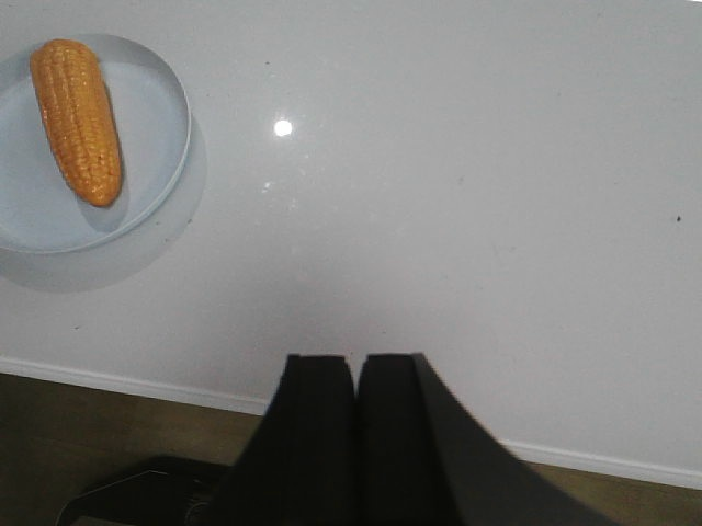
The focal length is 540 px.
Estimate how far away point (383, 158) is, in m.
0.407
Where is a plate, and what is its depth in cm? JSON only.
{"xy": [45, 219], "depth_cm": 39.7}
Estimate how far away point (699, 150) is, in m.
0.399
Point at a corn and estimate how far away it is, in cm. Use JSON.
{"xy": [67, 77], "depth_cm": 38.7}
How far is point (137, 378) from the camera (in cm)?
36.0
